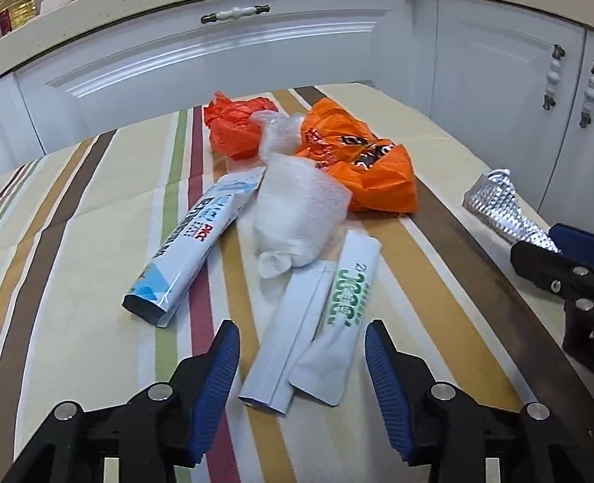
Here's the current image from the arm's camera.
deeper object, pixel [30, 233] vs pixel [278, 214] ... Pixel [30, 233]
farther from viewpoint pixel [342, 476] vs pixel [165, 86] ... Pixel [165, 86]
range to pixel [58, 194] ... 285 millimeters
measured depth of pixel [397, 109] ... 351 millimeters
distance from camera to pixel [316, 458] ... 107 millimeters
